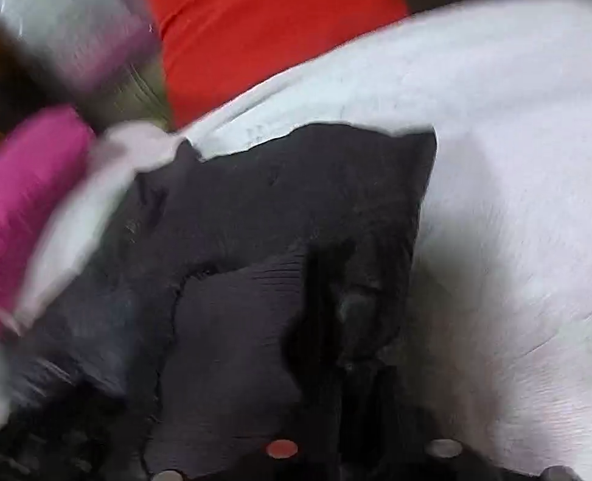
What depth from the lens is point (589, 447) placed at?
80 mm

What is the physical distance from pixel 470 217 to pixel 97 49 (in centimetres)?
90.0

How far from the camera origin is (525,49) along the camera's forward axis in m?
0.209

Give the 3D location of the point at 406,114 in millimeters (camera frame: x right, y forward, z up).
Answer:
(70, 229, 84)

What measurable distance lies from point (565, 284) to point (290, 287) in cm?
10.6

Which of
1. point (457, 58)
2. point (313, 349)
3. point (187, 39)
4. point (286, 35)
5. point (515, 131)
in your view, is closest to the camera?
point (313, 349)

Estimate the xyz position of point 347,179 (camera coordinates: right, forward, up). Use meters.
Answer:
(0.022, 0.164, 0.027)

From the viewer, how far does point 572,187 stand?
5.33 inches

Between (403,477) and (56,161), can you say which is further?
(56,161)

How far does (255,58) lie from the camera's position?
1.569 ft

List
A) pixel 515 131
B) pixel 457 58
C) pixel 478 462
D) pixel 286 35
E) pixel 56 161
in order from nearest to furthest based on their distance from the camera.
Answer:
pixel 478 462 < pixel 515 131 < pixel 457 58 < pixel 56 161 < pixel 286 35

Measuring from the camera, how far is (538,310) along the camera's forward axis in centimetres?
11.8

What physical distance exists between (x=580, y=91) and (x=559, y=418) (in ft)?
0.607

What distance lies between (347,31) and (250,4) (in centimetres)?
15.5

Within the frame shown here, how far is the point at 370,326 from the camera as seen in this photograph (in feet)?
0.376

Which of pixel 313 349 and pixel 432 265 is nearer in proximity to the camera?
pixel 313 349

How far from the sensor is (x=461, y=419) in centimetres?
11.2

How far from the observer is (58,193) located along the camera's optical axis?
1.480 ft

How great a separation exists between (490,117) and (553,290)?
115mm

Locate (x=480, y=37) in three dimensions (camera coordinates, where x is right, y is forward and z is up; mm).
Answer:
(142, 249, 173)

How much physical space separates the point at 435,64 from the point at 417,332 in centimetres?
21.4

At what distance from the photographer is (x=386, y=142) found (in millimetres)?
169

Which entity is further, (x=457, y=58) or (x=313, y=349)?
(x=457, y=58)
